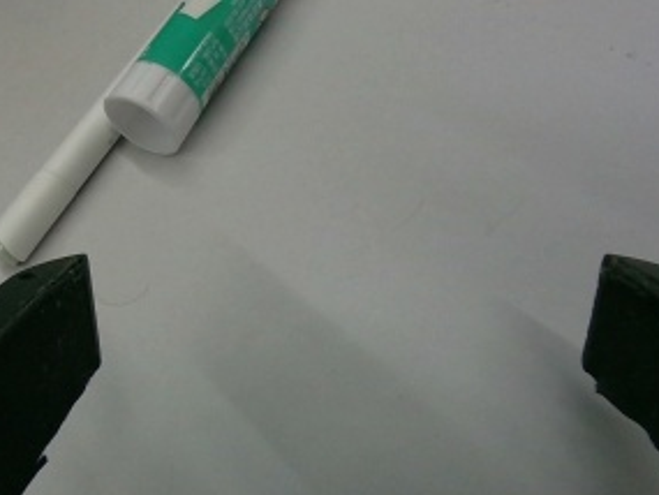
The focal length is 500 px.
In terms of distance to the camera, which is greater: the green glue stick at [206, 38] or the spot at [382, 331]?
the green glue stick at [206, 38]
